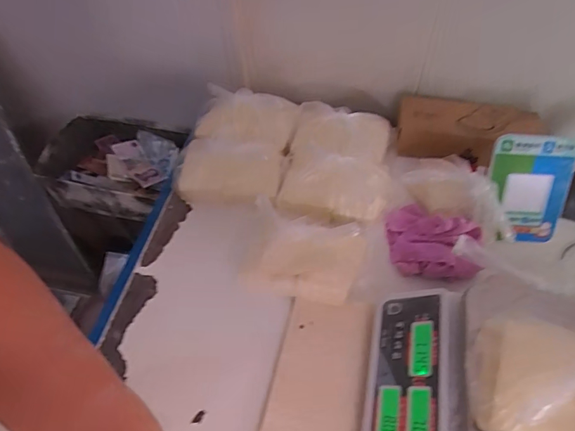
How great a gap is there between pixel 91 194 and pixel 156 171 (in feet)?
0.465

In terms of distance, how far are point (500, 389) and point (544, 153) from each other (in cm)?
36.1

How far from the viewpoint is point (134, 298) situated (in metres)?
0.596

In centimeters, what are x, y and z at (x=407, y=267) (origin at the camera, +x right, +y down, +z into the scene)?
(17.3, 7.5, 58.4)

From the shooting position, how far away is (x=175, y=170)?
0.677m

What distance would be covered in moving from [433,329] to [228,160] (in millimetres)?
371

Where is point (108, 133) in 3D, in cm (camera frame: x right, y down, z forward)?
(-42.9, -19.8, 104.6)

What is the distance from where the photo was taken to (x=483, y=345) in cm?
37.9

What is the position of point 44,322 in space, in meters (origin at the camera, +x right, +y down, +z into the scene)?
(-0.174, 0.077, 0.318)

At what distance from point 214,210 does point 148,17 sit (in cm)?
57.1

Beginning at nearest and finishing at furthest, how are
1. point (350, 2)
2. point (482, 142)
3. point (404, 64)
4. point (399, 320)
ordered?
1. point (399, 320)
2. point (350, 2)
3. point (482, 142)
4. point (404, 64)

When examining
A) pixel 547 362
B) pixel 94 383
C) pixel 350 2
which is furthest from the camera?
pixel 350 2

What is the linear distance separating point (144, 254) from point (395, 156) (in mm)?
431

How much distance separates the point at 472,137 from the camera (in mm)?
667

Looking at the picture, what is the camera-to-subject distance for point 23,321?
31.2 centimetres

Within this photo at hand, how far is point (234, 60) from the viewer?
37.23 inches

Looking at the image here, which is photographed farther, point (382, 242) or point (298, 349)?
point (382, 242)

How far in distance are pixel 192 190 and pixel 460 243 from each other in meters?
0.405

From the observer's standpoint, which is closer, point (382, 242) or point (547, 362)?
point (547, 362)

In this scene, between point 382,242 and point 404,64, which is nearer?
point 382,242

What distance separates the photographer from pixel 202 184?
66.1cm

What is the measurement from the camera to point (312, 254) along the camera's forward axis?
0.555 m

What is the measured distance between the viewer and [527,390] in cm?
33.1
